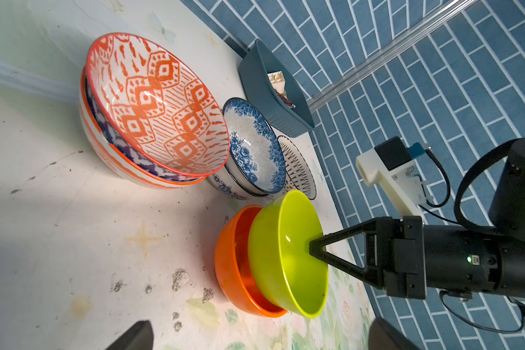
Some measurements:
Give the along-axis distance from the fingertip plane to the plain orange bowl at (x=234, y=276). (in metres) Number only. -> 0.085
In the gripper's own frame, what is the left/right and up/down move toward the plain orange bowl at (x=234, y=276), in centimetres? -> left: 2.3 / down: 6.2
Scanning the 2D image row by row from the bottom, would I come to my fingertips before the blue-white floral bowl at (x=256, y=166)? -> yep
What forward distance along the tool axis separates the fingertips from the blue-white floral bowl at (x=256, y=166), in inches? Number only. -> 9.0
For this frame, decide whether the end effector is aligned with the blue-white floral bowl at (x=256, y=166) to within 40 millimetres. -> yep
